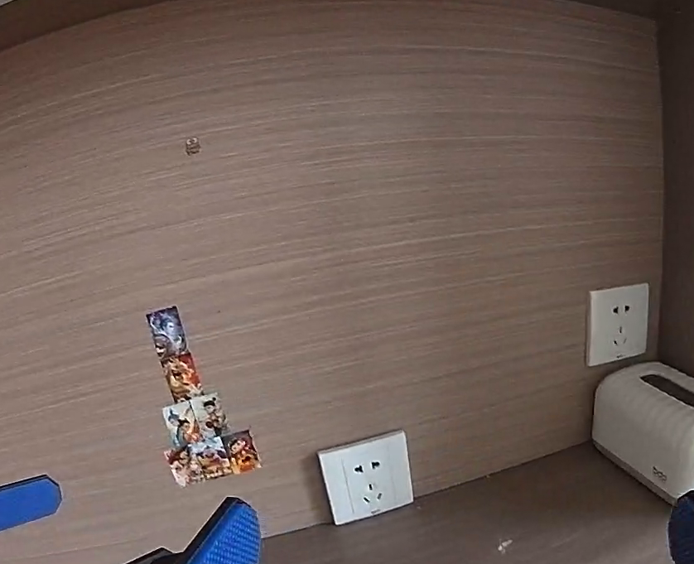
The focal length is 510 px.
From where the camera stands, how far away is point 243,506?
103 mm

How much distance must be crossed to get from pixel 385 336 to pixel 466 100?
221 millimetres

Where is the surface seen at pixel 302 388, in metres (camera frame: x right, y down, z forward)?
(-0.040, 0.092, 0.439)

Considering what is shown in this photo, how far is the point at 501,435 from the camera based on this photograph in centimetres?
49.2

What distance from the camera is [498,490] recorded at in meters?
0.469

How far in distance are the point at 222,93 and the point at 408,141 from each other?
0.525 ft

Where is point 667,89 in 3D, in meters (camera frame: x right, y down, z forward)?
(0.329, -0.226, 0.446)

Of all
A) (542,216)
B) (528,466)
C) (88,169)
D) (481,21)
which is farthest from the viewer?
(528,466)

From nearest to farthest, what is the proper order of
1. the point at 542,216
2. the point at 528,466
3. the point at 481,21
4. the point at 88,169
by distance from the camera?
the point at 88,169 → the point at 481,21 → the point at 542,216 → the point at 528,466

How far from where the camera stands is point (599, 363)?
0.498 metres

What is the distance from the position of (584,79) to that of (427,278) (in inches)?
10.08

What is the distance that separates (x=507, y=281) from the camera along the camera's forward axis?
18.18 inches

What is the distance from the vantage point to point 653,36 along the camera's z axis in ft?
1.453

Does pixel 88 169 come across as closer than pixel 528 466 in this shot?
Yes

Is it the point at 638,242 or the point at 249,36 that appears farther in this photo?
the point at 638,242

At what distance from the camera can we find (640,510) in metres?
0.386

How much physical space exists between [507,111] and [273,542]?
18.24 inches

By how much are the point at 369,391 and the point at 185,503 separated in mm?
209

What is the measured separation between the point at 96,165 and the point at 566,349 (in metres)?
0.478

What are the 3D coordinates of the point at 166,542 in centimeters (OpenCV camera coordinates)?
(-19.2, 24.3, 43.6)

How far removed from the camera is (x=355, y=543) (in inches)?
16.98

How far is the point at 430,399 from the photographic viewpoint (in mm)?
467

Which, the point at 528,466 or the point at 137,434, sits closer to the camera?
the point at 137,434
